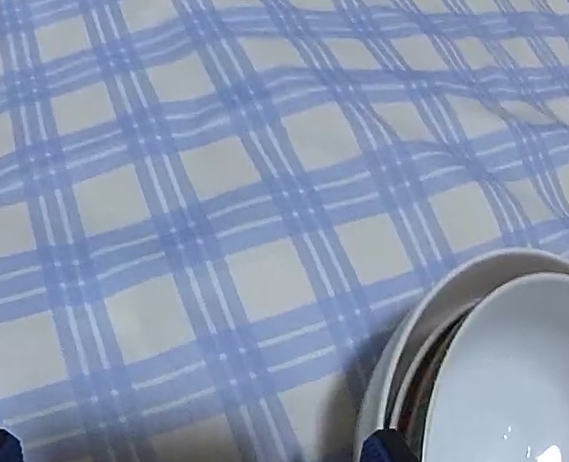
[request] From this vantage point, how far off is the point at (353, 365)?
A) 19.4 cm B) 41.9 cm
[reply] A
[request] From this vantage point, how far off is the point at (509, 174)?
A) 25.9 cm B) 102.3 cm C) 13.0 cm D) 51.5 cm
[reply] A
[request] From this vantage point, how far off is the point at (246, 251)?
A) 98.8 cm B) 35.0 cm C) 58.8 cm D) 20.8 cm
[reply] D
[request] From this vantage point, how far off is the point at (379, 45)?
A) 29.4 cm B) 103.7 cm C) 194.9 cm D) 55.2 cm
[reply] A
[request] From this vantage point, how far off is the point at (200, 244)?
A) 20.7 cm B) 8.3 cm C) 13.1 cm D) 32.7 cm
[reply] A
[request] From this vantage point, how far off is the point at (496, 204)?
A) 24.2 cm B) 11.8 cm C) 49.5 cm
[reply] A
